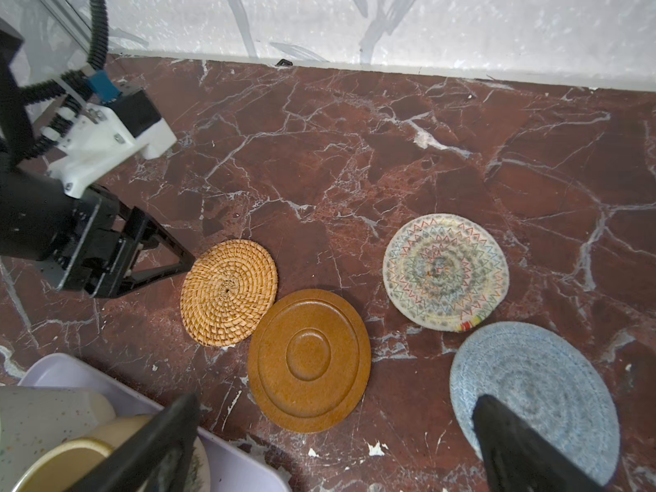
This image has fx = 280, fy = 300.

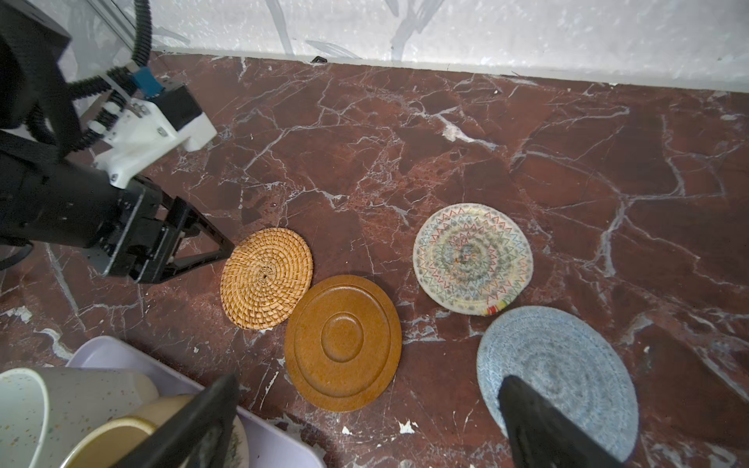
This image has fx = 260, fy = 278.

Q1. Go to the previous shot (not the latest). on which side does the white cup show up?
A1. Left.

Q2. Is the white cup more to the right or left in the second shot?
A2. Left.

